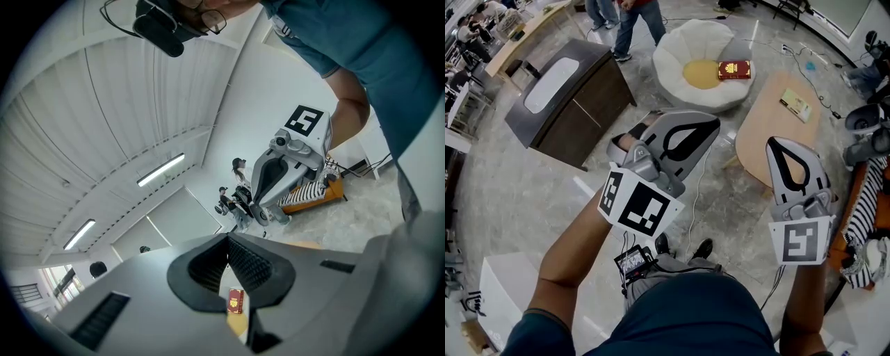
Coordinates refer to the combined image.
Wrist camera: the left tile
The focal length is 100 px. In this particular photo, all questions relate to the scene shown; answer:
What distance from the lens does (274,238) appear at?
1701 millimetres

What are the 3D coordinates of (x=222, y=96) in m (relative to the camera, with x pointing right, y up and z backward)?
(-0.019, 1.817, -1.941)

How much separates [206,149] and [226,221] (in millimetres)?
2649

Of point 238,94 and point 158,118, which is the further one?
point 238,94

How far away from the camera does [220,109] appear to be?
2177 mm

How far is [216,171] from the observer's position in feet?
12.362

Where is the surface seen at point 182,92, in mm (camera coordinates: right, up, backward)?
(-666, 1416, -1347)

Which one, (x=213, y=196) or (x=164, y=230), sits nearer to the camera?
(x=164, y=230)

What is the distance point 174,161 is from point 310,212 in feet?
9.143

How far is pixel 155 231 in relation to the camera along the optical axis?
115.58 inches

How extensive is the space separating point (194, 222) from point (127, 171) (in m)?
2.617

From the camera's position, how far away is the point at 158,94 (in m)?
1.083

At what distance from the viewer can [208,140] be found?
9.490 feet

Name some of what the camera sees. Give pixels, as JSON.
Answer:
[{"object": "book", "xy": [236, 301]}]

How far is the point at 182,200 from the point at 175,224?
0.857 meters

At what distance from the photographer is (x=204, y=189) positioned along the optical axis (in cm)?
395.1

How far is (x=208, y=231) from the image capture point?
350.8 centimetres

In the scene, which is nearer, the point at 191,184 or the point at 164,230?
the point at 164,230
